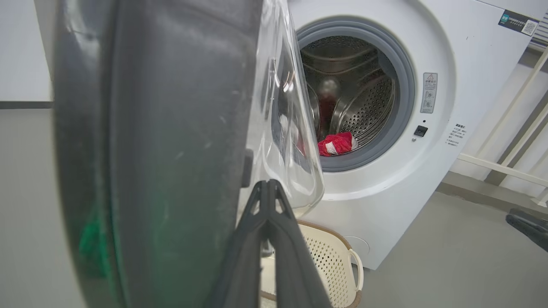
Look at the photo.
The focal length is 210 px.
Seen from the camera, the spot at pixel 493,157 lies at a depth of 118.9 centimetres.
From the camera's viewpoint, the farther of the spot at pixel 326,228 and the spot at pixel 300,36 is the spot at pixel 326,228.
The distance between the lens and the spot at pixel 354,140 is 57.1 centimetres.
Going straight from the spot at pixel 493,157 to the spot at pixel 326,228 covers 133.9 centimetres.
